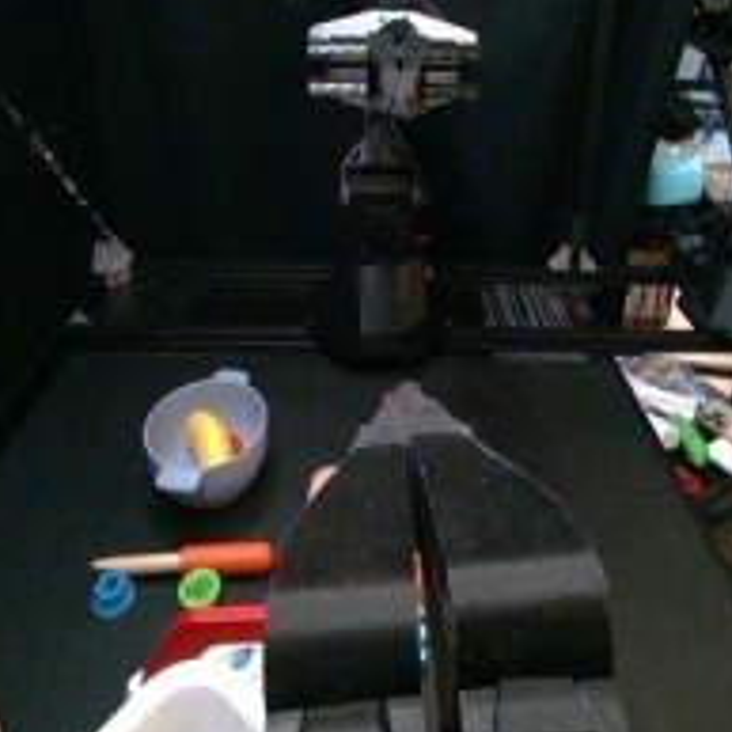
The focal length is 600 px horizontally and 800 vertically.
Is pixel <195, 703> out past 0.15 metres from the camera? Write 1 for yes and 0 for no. 1
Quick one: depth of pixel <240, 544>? ~0.515 metres
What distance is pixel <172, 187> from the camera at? ~0.878 metres
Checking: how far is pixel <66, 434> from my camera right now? ~0.645 metres
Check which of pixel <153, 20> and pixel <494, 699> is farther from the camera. Pixel <153, 20>
